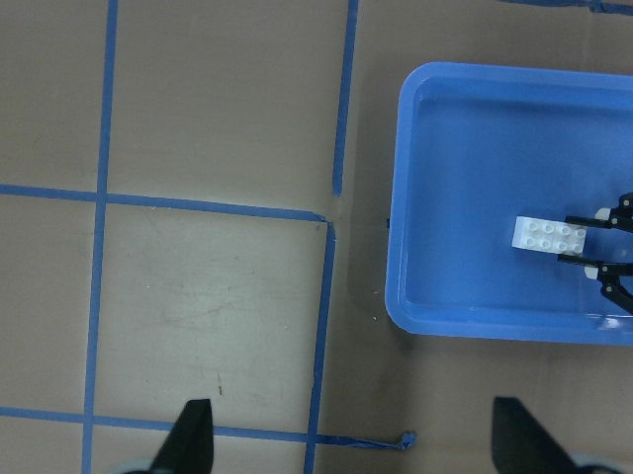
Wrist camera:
Checking: how far is the white blocks @ (549, 234) from my camera right now? In m, please.
0.461 m from the camera.

Give me the range from the camera to pixel (160, 45). In m, please.
That's 0.468 m.

How much distance separates the camera from pixel (601, 403)? In m, please.
0.497 m, roughly.

how far away is pixel (252, 283) from the camera in this shot
In m, please.
Approximately 0.486 m.

Kindly provide the distance between pixel (160, 45) and the white blocks @ (549, 234). In m, please.
About 0.438 m, straight-line.

In this picture, how far from the camera is pixel (274, 276)? In m, please.
Close to 0.485 m.

I want to know how far pixel (56, 338) is from the camera. In m, please.
It's 0.489 m away.

